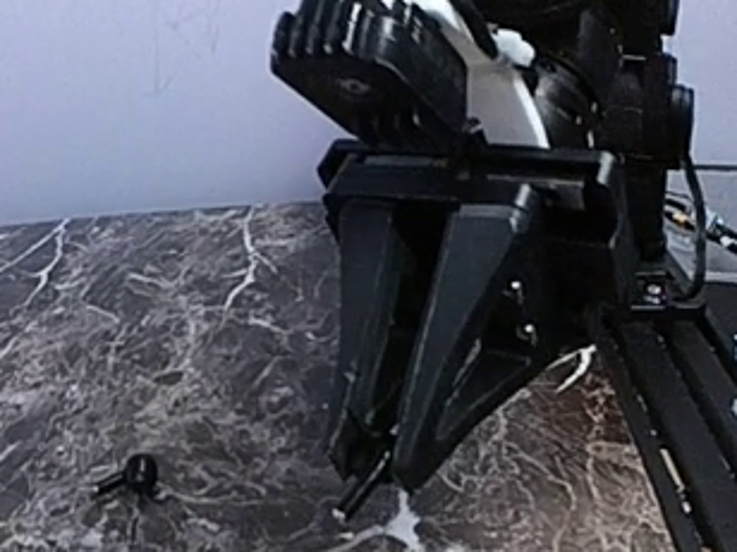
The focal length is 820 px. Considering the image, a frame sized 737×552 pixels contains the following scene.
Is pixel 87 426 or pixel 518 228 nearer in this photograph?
pixel 518 228

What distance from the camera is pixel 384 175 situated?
0.839 feet

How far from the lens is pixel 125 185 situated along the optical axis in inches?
30.69

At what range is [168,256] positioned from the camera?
61.0 cm

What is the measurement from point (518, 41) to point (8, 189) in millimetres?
685

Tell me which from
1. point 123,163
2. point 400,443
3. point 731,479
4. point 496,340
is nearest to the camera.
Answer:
point 400,443

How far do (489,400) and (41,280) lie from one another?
44.5 cm

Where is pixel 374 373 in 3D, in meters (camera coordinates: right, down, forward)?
(0.002, 0.028, 0.230)

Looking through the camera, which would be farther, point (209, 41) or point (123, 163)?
point (123, 163)

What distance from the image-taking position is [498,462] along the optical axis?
1.193 ft

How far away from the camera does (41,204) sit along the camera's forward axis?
79.0 cm

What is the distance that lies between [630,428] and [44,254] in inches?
18.89

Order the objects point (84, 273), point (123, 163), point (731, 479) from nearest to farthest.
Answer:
point (731, 479) < point (84, 273) < point (123, 163)

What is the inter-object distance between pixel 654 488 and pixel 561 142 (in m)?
0.167

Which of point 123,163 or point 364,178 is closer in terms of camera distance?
point 364,178

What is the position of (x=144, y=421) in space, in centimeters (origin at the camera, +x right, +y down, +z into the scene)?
(-11.4, 7.4, 40.5)

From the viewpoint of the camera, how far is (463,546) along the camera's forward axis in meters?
0.314

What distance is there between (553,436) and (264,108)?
0.469m

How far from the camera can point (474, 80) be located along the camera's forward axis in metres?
0.235

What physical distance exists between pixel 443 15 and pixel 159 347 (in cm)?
33.3

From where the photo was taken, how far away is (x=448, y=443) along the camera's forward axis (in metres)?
0.232

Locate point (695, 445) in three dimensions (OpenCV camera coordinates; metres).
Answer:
(0.158, 0.077, 0.367)

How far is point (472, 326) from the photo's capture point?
224 millimetres
